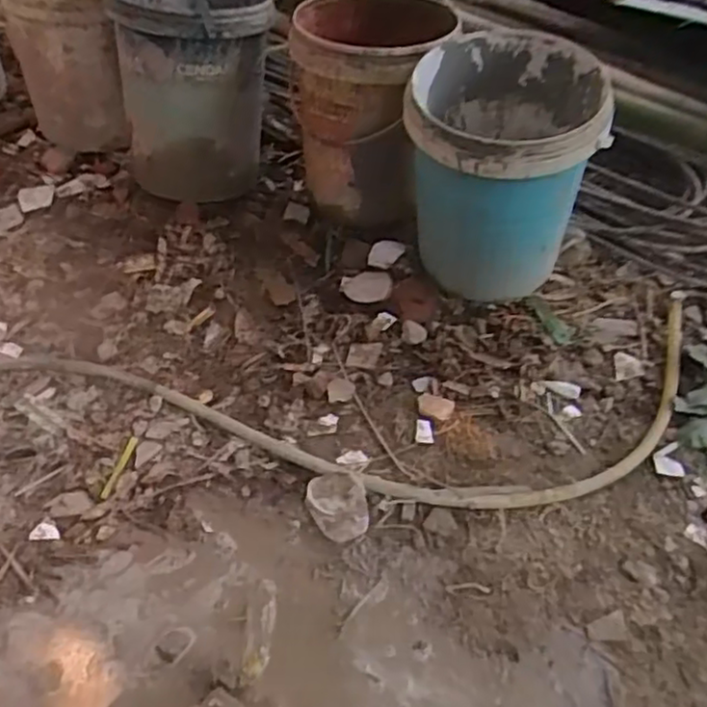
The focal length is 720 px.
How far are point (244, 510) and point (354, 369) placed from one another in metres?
0.310

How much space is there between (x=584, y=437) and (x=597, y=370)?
143 millimetres

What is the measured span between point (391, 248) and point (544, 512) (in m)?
0.621

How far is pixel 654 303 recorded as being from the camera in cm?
133.6

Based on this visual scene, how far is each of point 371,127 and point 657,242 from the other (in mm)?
613

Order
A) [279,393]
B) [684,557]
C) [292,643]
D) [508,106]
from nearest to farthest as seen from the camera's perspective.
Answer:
[292,643], [684,557], [279,393], [508,106]

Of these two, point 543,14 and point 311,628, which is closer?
point 311,628

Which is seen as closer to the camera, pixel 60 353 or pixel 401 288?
pixel 60 353

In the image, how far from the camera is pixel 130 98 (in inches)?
53.87

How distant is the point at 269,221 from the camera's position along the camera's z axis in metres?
1.463

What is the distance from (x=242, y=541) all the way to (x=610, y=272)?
87.8 cm

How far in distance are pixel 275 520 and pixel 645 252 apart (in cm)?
91.4

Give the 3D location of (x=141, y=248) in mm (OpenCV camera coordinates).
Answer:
(-406, -200, 1371)

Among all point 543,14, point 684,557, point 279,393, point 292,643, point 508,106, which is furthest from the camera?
point 543,14

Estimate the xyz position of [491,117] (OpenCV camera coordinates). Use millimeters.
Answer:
(257, -437, 1333)

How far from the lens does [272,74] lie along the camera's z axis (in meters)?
1.810

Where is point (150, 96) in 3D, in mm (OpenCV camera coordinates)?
(-375, -475, 1329)

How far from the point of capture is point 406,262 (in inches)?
54.61

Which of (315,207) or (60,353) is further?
(315,207)

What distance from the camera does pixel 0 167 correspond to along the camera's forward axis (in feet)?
5.089

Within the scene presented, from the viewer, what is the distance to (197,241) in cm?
139.1

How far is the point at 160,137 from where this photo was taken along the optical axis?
4.584 feet

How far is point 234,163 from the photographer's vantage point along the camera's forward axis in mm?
1426
